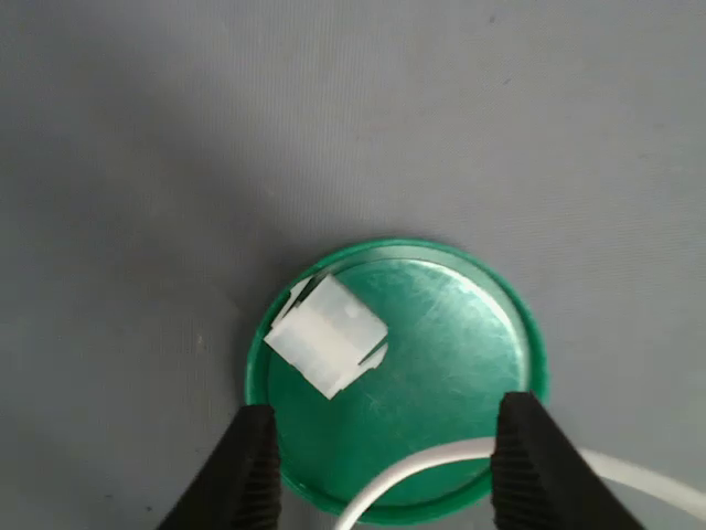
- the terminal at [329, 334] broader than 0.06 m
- No.
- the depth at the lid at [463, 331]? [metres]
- 0.199 m.
